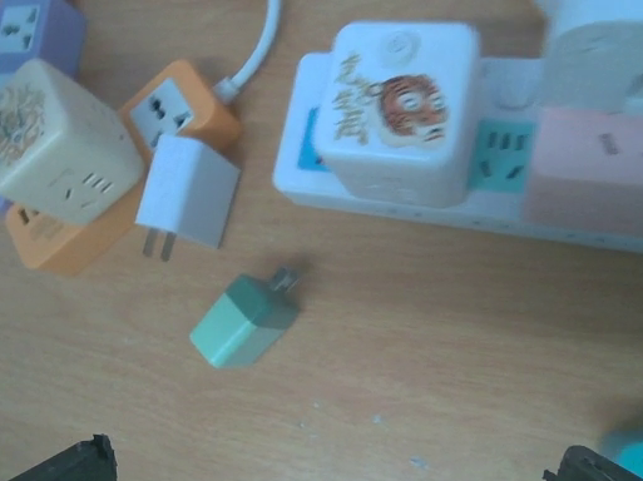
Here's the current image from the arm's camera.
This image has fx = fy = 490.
From the camera's angle, does the tiger-print cube at pixel (395, 113) head right if it's pushed at the pink block at pixel (621, 162)? yes
Scanning the photo bottom row first and moving up, which gets encountered earlier, the tiger-print cube at pixel (395, 113) or the white two-pin adapter? the white two-pin adapter
Which side of the pink block at pixel (621, 162), right or left as the camera sees it, would you poke so that it slides farther from the white two-pin adapter? left
If a depth map placed the white two-pin adapter at the distance where the pink block at pixel (621, 162) really is, would the mapped distance for the white two-pin adapter be too low or too high? too low
If the white two-pin adapter and the pink block at pixel (621, 162) swapped places, would the white two-pin adapter look bigger to the camera afterward? yes
Would denying that the tiger-print cube at pixel (395, 113) is to the right of the white two-pin adapter be a mistake? yes
